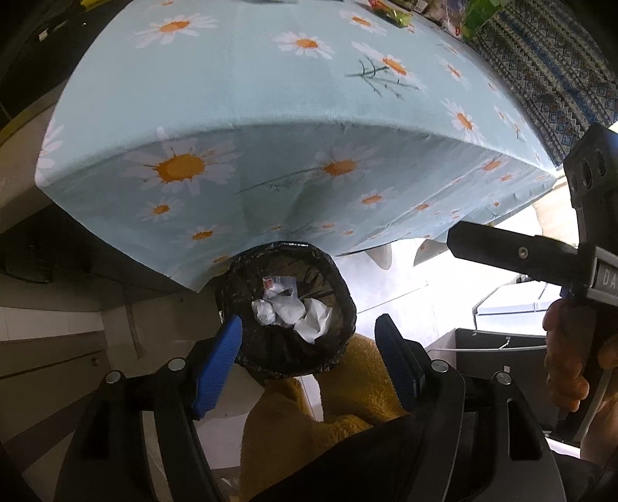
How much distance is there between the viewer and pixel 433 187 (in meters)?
0.245

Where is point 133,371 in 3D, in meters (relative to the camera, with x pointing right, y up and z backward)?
(-0.696, -0.447, -0.673)

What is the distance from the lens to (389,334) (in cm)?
9.8

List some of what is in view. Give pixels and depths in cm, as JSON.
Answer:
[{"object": "trash bin", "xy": [286, 313], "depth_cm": 47.6}, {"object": "worktop", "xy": [270, 96], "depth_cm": 9.2}, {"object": "bench", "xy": [270, 115], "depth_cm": 9.1}]

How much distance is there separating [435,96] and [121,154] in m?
0.216

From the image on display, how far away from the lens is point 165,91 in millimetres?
77

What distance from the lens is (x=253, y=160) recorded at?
0.122m

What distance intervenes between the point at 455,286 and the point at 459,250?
55.37 inches

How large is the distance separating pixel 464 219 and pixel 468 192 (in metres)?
0.358

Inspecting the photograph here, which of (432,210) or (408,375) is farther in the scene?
(432,210)

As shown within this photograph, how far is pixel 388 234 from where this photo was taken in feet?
1.635

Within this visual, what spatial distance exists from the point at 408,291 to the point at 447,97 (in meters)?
1.087

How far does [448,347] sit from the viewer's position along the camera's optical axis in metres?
1.147

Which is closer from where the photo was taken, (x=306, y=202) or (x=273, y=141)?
(x=273, y=141)

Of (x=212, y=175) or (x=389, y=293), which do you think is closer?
(x=212, y=175)

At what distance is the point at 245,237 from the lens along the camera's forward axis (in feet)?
0.978

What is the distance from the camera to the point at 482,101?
7.59 inches

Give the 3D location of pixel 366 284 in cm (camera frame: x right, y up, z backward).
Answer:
(25.9, -11.8, -106.7)
